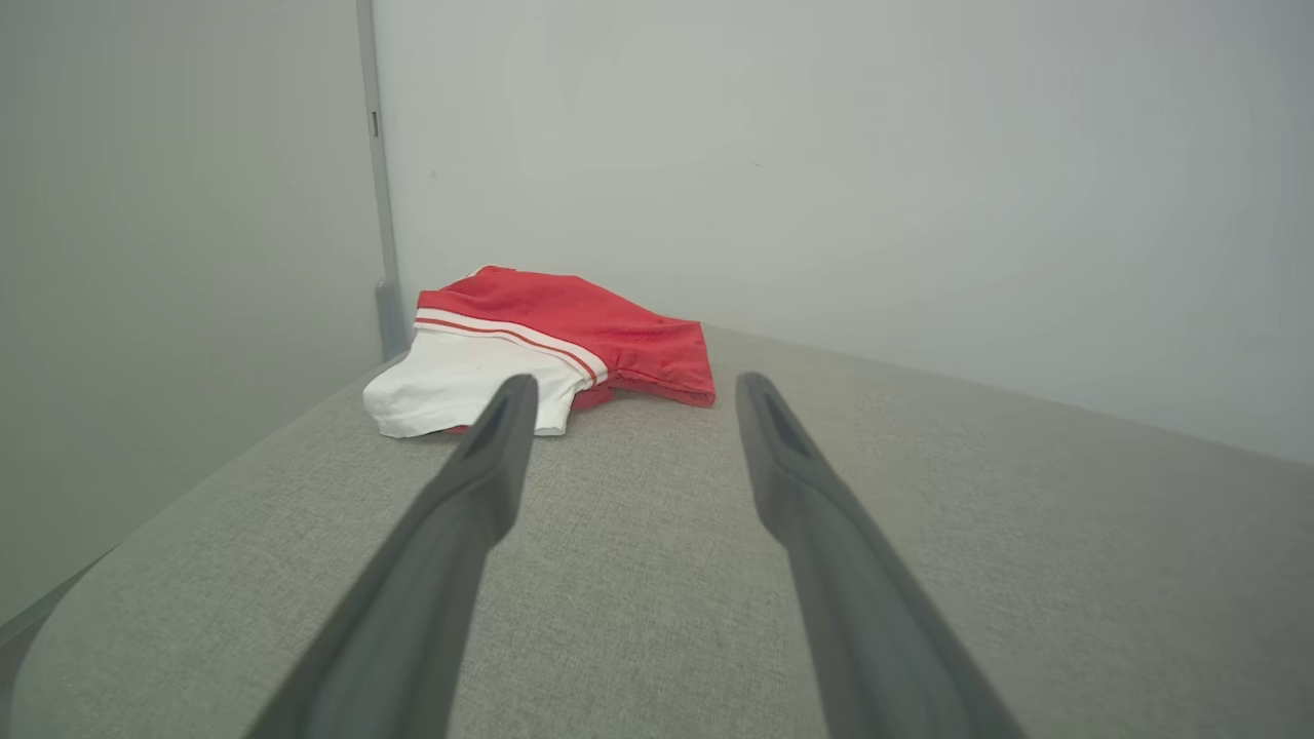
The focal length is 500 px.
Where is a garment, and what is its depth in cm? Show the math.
Position in the image: (513, 321)
Edge pixels: (410, 352), (706, 348)
Size in pixels = sqrt((706 - 410)^2 + (352 - 348)^2) = 296 px
Actual size ≈ 22.0 cm
Depth = focal length * actual size / size in pixels = 500 * 22.0 / 296 = 37.2 cm
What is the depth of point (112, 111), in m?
0.476
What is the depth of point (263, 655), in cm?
21.5
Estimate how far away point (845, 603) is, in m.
0.061
